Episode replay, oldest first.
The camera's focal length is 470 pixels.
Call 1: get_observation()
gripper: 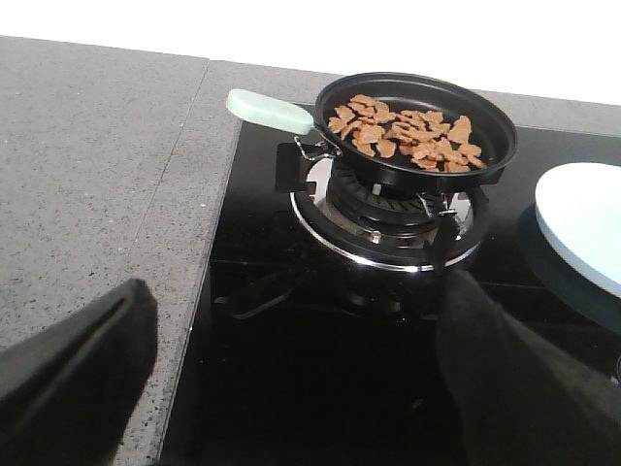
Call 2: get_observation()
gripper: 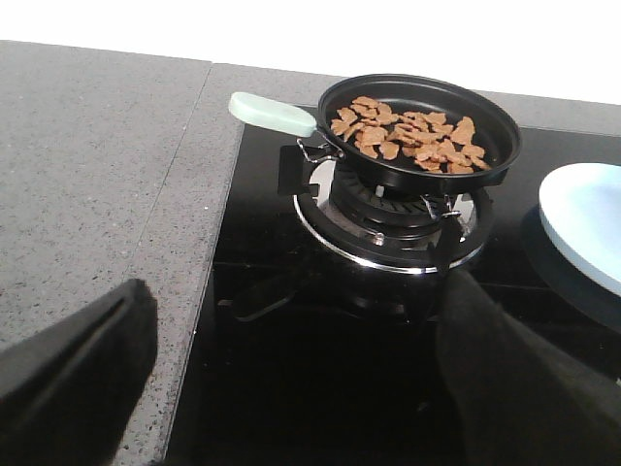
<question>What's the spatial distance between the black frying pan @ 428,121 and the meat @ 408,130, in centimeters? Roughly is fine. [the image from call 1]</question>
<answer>4</answer>
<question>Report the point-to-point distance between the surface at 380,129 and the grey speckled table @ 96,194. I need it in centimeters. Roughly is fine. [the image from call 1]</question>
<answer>25</answer>
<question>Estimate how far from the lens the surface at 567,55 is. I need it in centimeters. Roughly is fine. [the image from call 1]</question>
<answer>63</answer>
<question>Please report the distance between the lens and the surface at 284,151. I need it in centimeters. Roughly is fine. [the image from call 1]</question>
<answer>38</answer>
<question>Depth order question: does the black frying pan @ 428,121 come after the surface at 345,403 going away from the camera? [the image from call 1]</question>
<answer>Yes</answer>
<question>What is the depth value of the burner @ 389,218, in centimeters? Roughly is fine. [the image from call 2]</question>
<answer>38</answer>
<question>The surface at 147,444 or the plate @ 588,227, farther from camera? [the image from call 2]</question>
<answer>plate @ 588,227</answer>
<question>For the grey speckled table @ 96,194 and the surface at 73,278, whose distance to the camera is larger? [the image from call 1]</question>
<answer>grey speckled table @ 96,194</answer>
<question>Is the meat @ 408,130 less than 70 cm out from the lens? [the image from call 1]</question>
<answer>Yes</answer>
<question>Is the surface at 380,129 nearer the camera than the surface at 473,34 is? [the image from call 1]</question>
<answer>Yes</answer>
